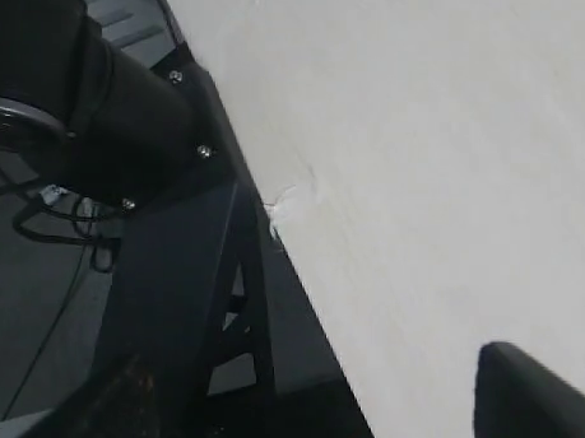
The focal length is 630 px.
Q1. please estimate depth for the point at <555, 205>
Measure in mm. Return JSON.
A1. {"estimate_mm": 344}

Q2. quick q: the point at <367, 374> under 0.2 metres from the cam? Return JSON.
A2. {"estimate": false}

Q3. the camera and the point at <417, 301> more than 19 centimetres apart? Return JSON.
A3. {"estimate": true}

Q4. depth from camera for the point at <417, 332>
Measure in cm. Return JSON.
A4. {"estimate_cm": 36.0}

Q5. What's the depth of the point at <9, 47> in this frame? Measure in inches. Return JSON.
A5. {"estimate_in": 13.0}

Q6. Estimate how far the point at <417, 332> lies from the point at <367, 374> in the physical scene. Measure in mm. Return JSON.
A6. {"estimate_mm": 39}

